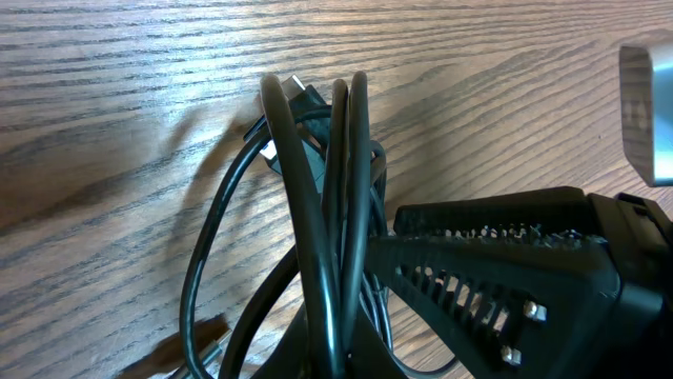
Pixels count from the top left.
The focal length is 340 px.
Estimate the camera's range to the point at (370, 347). Give it in cm. No need to be exact. Answer in a sentence.
From where the picture was taken, the point at (370, 347) is about 6 cm away.
Note to self: check how much farther the point at (452, 165) is from the camera than the point at (280, 245). Give it in cm. No need to be exact. Answer in a sentence.
Subtracting the depth of the point at (280, 245) from that of the point at (452, 165) gives 5 cm.
Looking at this photo, what's the depth of the point at (142, 71), in cm? No need to be exact. Answer in a sentence.
In camera coordinates, the point at (142, 71) has a depth of 12 cm.
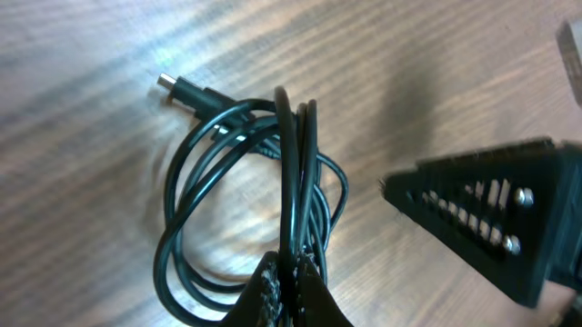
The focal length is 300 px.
Estimate the camera's range to the point at (485, 286). Give it in cm. No need to be exact. Answer in a sentence.
From where the picture was taken, the point at (485, 286) is about 32 cm away.
Note to self: check how much farther the point at (140, 156) is from the camera than the point at (271, 256). Give it in cm. No need to be exact. Answer in a sentence.
Subtracting the depth of the point at (271, 256) from that of the point at (140, 156) gives 6 cm.
Looking at this photo, what's the depth of the point at (91, 271), in cm? No need to be exact. Answer in a sentence.
In camera coordinates, the point at (91, 271) has a depth of 15 cm.
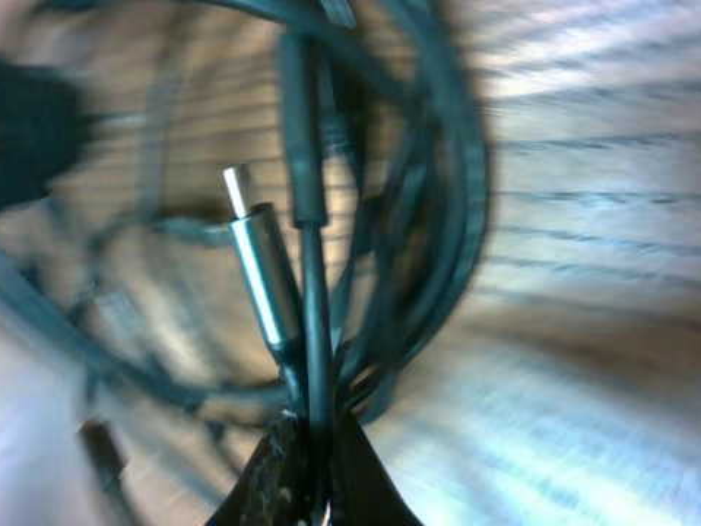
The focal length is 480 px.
Estimate the camera's range to the point at (349, 60). Give it in cm. No need to be exact. Answer in a sentence.
From where the picture was taken, the point at (349, 60) is about 12 cm away.
Note to self: check how much farther the point at (457, 348) is from the camera than the point at (41, 168). Give it in cm. No need to be exact. Answer in a sentence.
Subtracting the depth of the point at (41, 168) from that of the point at (457, 348) gives 3 cm.
Looking at this photo, what's the depth of the point at (465, 278), in cm? No need to be exact. Answer in a sentence.
In camera coordinates, the point at (465, 278) has a depth of 11 cm.
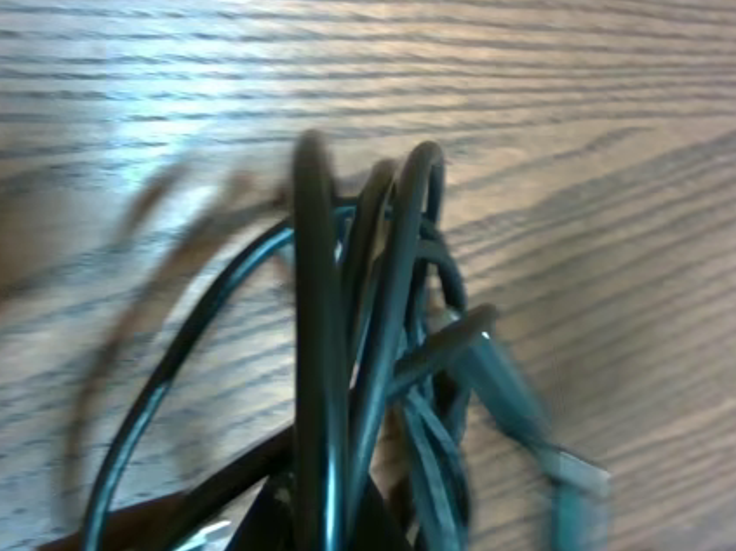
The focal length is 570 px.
Estimate the camera's range to the point at (247, 84). Give it in cm. No need to be exact. Answer in a sentence.
From where the picture was taken, the point at (247, 84) is about 13 cm away.
Note to self: check how much farther the point at (625, 186) is from the camera than the point at (148, 407). Give it in cm. No need to be exact. Answer in a sentence.
Subtracting the depth of the point at (148, 407) from that of the point at (625, 186) gives 7 cm.
Looking at this photo, what's the depth of the point at (674, 11), in cm? No need to be exact. Answer in a sentence.
In camera coordinates, the point at (674, 11) has a depth of 20 cm.
